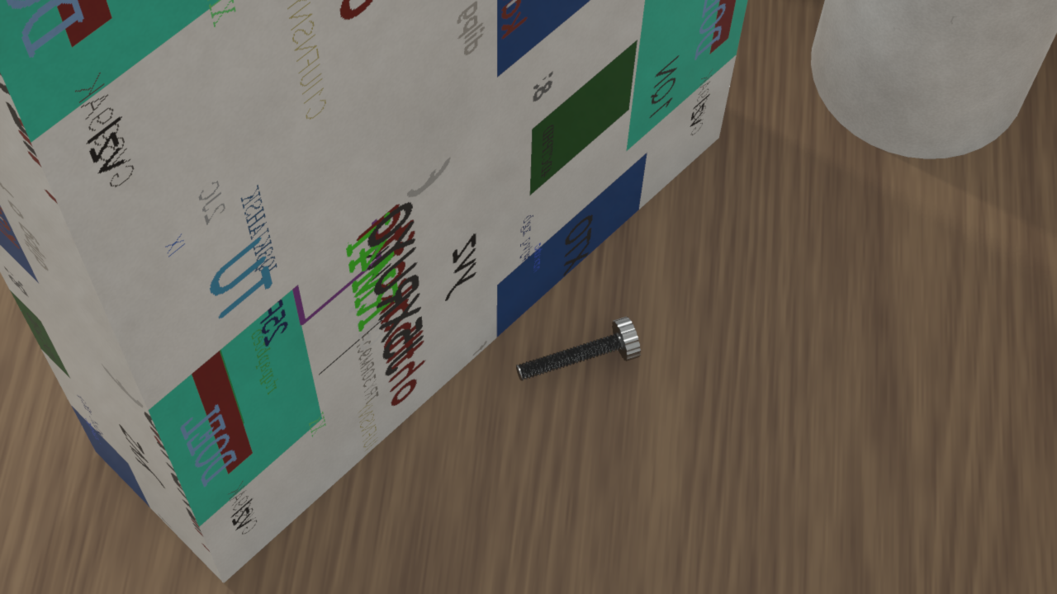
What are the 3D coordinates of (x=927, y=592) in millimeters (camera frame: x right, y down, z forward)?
(106, 79, 464)

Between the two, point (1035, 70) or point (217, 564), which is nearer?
point (217, 564)

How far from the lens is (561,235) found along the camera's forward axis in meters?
0.480

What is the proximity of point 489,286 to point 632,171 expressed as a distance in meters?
0.057

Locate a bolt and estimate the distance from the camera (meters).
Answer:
(577, 354), 0.486 meters

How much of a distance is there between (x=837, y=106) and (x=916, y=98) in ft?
0.106

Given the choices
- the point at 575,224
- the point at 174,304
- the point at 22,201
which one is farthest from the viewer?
the point at 575,224

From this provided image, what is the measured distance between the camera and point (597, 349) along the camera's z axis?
487 mm

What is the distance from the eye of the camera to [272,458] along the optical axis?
0.429m

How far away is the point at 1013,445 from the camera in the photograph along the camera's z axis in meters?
0.484

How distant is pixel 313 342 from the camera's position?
401mm

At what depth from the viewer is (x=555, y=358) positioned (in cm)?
48.5

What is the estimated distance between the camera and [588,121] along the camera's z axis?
439 millimetres

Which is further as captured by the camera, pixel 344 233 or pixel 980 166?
pixel 980 166

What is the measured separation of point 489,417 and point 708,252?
8.3cm

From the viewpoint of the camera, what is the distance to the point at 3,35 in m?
0.248

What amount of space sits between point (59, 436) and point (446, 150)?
0.531ft

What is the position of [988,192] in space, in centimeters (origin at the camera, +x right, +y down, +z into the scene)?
(13.8, -3.1, 52.2)
